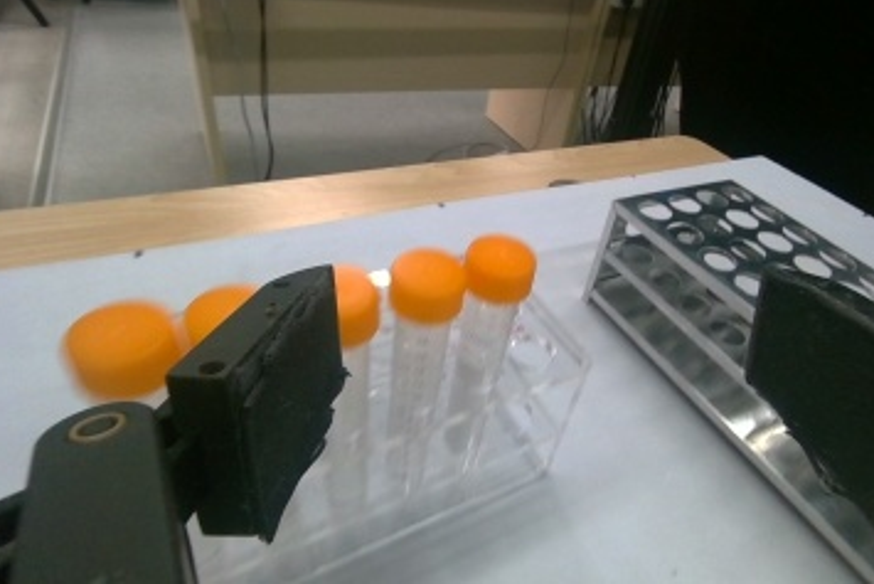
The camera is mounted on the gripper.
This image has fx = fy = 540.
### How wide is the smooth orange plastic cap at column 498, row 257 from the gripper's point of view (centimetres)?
From the image, the width of the smooth orange plastic cap at column 498, row 257 is estimated at 2.0 cm.

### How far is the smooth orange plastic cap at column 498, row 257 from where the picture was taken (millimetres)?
The depth of the smooth orange plastic cap at column 498, row 257 is 155 mm.

